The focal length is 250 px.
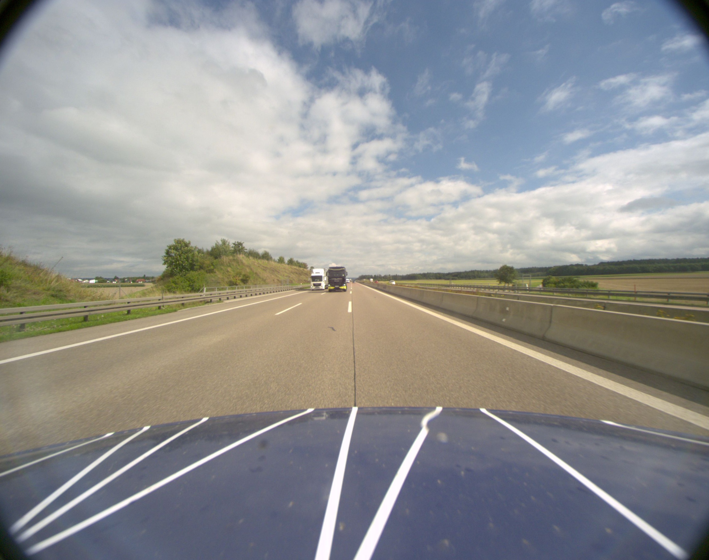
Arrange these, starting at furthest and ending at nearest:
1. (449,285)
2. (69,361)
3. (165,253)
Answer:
(449,285) → (165,253) → (69,361)

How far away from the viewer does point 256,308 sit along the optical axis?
1662 centimetres

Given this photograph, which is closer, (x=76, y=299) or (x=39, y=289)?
(x=39, y=289)

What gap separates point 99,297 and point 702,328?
25390 mm

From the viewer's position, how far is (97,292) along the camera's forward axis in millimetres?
16648

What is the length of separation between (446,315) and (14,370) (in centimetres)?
1262

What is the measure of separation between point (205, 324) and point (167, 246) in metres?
44.3

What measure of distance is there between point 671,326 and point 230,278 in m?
52.3

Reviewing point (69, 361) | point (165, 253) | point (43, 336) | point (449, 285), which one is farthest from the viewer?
point (449, 285)

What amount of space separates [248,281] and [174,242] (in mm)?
14095

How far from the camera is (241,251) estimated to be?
64.6 m

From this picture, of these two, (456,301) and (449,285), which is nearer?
(456,301)

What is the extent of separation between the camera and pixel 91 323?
10.9 meters

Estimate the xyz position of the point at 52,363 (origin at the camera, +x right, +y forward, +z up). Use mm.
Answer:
(-6913, 5672, -1842)

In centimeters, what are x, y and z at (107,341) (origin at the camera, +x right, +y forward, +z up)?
(-777, 779, -183)

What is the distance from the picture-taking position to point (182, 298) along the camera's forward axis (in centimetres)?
1627

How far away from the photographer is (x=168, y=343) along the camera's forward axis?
734cm

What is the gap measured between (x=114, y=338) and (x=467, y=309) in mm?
12647

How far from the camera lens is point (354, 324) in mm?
9458

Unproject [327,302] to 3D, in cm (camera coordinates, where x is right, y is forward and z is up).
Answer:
(-223, 1945, -150)

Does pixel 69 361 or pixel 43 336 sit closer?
pixel 69 361

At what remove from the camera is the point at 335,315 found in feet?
38.9

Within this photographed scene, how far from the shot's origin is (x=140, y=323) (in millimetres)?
11522
